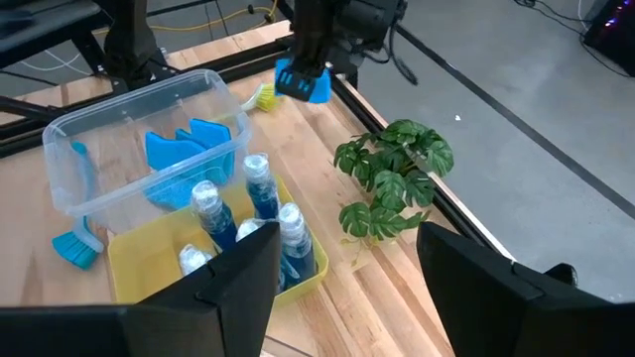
[request] Report fingertip-to-plant near column 391, row 174 range. [cm] Round it. Return JSON.
[reply] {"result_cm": 36}
